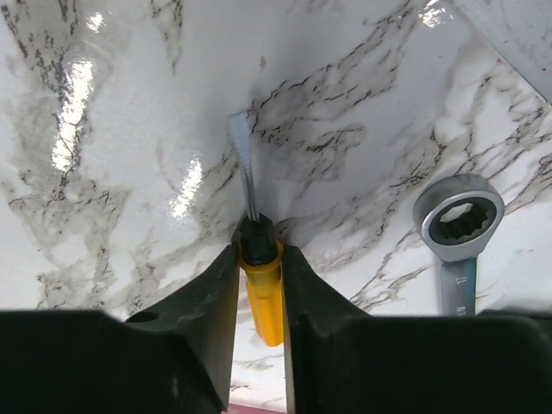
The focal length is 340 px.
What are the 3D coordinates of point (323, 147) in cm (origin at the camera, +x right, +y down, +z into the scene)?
(1.6, -2.2, 11.9)

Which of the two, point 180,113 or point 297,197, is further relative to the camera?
point 297,197

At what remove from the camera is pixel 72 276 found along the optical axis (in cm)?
15.7

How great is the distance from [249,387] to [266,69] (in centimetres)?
23.2

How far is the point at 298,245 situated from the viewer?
0.151 meters

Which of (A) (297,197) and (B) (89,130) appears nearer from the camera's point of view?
(B) (89,130)

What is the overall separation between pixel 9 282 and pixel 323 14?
0.177m

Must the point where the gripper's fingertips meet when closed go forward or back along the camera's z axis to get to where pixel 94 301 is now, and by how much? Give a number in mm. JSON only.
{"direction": "forward", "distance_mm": 22}

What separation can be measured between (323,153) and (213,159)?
39 millimetres

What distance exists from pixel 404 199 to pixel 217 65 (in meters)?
0.087

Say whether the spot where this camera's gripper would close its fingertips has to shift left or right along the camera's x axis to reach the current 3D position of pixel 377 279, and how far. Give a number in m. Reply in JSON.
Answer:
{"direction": "right", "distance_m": 0.057}

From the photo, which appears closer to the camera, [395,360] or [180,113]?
[395,360]

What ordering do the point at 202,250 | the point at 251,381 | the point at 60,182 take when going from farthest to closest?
the point at 251,381
the point at 202,250
the point at 60,182

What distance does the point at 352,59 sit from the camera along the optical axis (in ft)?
0.327

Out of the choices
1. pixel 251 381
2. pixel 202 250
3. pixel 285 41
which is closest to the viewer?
pixel 285 41

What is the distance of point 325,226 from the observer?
0.145 metres

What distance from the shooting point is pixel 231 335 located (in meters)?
0.124

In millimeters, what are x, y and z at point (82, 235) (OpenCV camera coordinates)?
(-82, 10, 140)

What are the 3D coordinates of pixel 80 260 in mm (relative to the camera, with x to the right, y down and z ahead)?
(-89, 22, 150)

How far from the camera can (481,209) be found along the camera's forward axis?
0.132 meters

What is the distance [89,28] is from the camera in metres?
0.091

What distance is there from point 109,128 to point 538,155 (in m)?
0.154

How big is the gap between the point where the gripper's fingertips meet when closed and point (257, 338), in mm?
81

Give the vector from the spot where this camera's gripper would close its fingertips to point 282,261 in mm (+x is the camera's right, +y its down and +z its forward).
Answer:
(8, 0, -22)

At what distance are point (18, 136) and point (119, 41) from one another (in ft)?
0.164

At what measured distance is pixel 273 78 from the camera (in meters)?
0.102

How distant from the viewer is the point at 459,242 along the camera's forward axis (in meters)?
0.140
